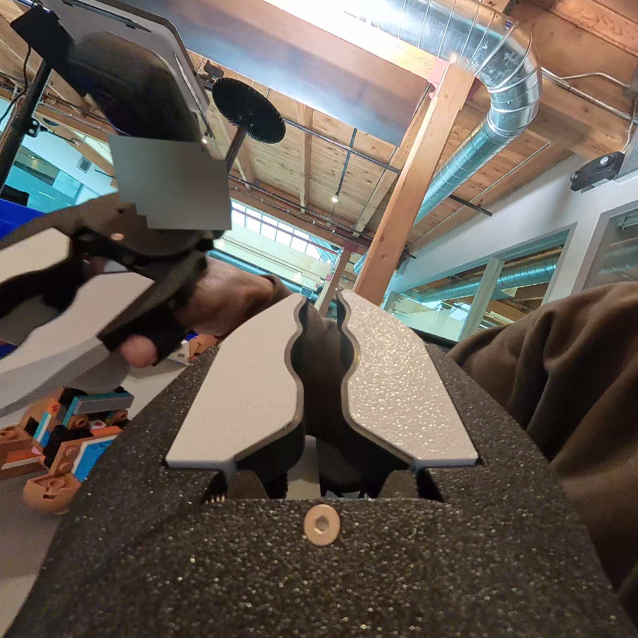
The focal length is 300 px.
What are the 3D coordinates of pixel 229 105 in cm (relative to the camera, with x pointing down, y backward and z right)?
(-111.3, -159.2, -46.8)

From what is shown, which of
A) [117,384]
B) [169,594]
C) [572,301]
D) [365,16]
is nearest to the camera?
[169,594]

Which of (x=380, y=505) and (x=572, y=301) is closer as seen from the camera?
(x=380, y=505)

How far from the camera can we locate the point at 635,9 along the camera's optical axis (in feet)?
5.741

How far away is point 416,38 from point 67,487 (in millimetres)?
2240

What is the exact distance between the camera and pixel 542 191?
2705mm

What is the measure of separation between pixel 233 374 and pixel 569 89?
2864mm

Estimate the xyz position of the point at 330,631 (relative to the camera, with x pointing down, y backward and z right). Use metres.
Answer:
(0.041, -0.039, 0.001)

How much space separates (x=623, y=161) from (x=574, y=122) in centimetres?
39.8

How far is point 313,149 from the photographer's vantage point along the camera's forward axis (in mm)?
4557

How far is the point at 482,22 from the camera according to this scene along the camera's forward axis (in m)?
1.493

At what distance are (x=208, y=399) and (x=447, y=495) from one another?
58 millimetres

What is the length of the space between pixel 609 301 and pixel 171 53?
81.3 cm

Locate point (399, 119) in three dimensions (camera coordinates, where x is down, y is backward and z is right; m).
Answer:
(-1.382, -2.092, 0.556)

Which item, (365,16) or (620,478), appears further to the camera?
(365,16)

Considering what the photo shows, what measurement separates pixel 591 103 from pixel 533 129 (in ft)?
1.049

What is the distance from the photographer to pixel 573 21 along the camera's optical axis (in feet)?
6.242

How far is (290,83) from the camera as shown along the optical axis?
2077 mm

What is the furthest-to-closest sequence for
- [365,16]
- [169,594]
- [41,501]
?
[365,16] > [41,501] > [169,594]

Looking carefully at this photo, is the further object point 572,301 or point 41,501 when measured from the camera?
point 572,301

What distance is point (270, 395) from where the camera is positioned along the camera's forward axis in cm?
7.9

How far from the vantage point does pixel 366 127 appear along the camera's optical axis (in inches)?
81.57

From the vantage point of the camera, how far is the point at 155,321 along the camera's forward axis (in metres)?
0.170
